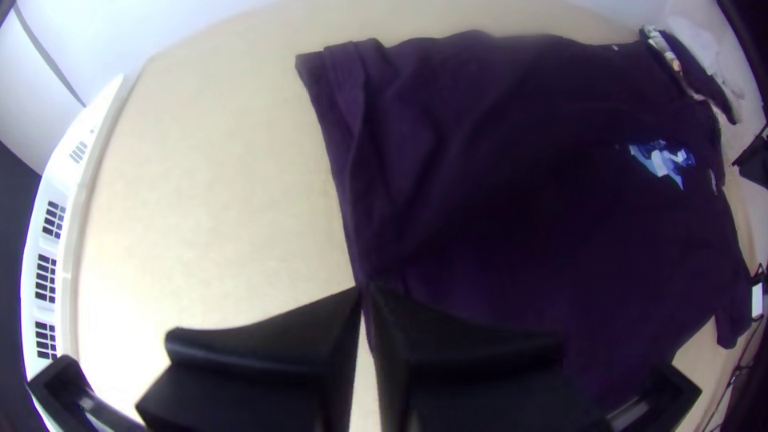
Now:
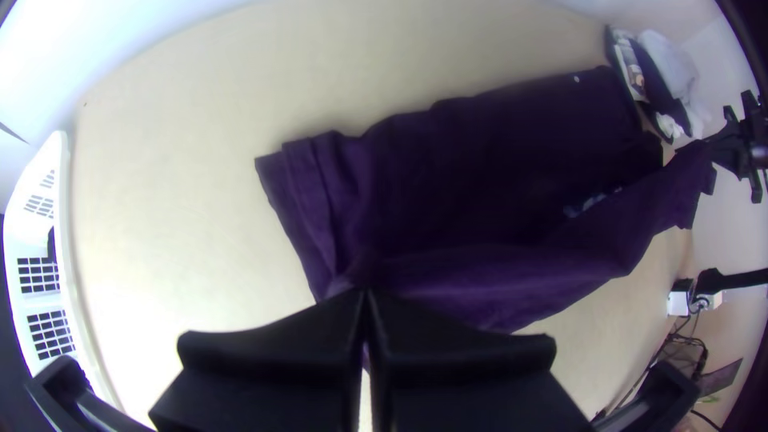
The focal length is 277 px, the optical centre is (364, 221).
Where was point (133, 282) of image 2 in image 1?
[139, 184]
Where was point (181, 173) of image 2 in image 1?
[223, 88]
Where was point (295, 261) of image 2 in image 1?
[318, 151]
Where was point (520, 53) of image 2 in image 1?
[558, 30]
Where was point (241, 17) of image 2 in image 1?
out of view
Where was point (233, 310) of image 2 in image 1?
[228, 204]
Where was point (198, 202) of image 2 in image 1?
[232, 107]
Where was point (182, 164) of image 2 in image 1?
[226, 83]
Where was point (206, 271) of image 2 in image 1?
[216, 164]
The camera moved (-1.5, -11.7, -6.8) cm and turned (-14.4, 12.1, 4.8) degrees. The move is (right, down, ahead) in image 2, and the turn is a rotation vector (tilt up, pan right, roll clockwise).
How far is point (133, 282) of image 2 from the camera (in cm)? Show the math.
In image 1: (139, 184)
Lens distortion: too large to triangulate
Depth by eye ≈ 19.8 cm
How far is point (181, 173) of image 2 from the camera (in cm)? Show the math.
In image 1: (223, 88)
Lens distortion: too large to triangulate
Depth by eye ≈ 21.8 cm
